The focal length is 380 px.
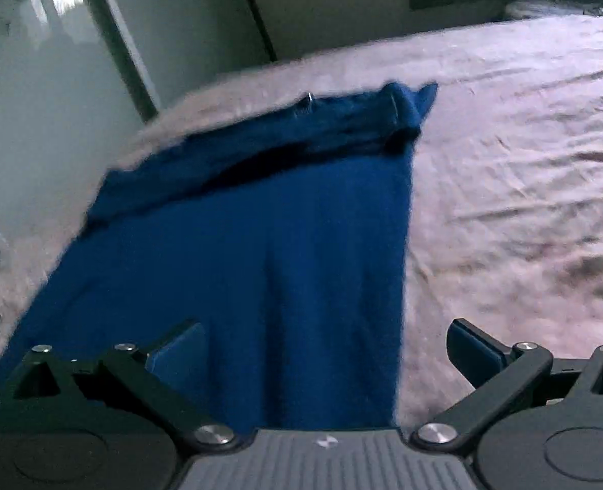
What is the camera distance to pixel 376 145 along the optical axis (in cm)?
32.9

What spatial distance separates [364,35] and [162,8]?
855mm

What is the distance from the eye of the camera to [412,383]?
0.16 metres

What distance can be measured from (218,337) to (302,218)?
116mm

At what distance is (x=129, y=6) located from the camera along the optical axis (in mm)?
1016

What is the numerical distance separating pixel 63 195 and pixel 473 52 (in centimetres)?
79.8

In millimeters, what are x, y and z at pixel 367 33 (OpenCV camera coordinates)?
(272, -917, 1438)

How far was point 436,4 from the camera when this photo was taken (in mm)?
1214

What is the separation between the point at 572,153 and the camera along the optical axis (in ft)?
0.73

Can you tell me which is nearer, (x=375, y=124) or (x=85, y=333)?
(x=85, y=333)

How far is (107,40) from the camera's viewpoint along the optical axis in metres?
0.99

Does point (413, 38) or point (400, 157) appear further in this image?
point (413, 38)

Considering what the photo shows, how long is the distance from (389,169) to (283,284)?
13.4 cm

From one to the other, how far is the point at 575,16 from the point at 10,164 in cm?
141.7

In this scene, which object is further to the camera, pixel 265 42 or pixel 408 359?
pixel 265 42

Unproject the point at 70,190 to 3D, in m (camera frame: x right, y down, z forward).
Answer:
(-0.473, -0.108, 0.664)

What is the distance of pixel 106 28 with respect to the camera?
3.217ft

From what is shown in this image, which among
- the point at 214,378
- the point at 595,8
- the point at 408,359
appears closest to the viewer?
the point at 408,359

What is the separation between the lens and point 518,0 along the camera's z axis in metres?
0.95

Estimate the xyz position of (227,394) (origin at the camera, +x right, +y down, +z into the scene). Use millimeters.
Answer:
(-38, 75, 178)

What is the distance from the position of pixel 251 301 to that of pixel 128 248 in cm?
19.0

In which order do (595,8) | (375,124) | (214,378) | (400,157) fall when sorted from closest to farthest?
1. (214,378)
2. (400,157)
3. (375,124)
4. (595,8)

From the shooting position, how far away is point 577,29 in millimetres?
461
